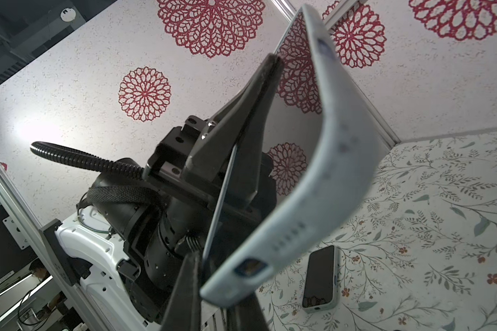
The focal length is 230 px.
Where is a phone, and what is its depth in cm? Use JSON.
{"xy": [320, 299], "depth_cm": 45.5}
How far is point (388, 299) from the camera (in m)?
0.373
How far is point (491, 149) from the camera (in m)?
0.467
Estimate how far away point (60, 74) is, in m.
0.740
